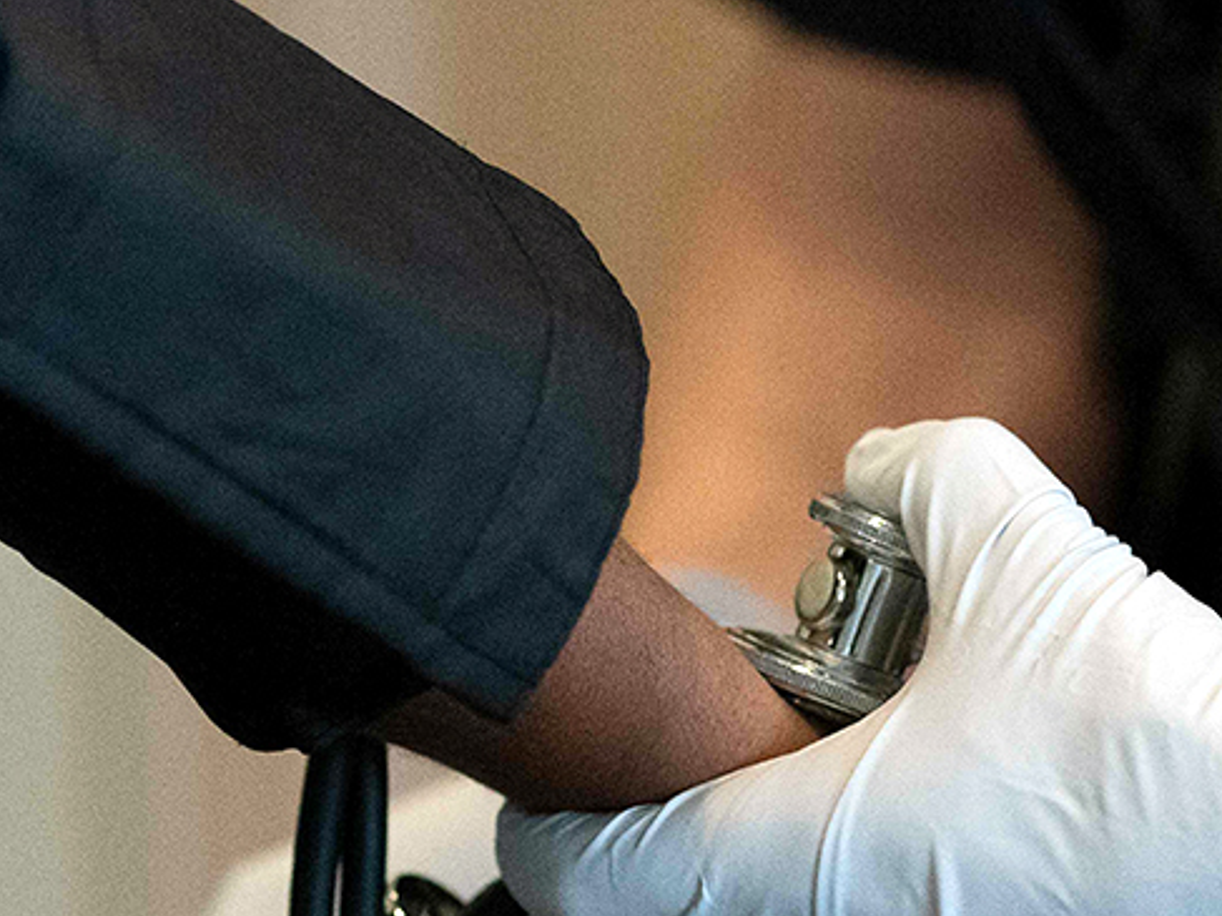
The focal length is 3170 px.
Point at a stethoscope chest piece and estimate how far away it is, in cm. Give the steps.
Position in the image: (846, 621)
Edge pixels: (814, 718), (884, 513)
Span in pixels = √((884 - 814)² + (718 - 513)²) = 217 px
True span ≈ 3.6 cm
Distance = focal length · true span / span in pixels = 3170 · 3.6 / 217 = 52.6 cm
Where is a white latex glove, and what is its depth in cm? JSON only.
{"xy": [1080, 854], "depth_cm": 48.2}
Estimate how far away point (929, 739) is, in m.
0.492
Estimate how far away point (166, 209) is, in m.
0.406
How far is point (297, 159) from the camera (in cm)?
41.7
